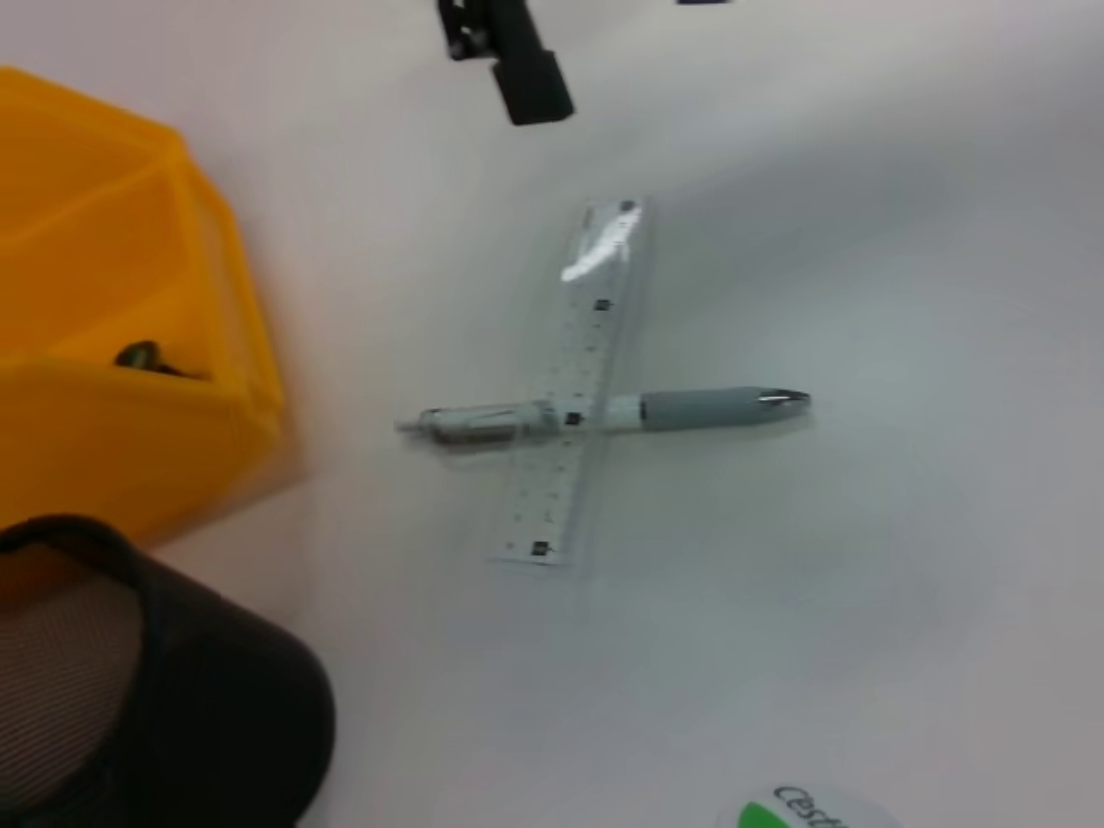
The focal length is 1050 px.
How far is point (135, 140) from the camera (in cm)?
40.9
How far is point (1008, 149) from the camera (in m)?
0.375
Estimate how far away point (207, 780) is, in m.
0.296
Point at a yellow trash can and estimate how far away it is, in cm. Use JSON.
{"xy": [121, 249], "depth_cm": 43.6}
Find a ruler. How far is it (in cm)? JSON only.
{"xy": [604, 271], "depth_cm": 39.7}
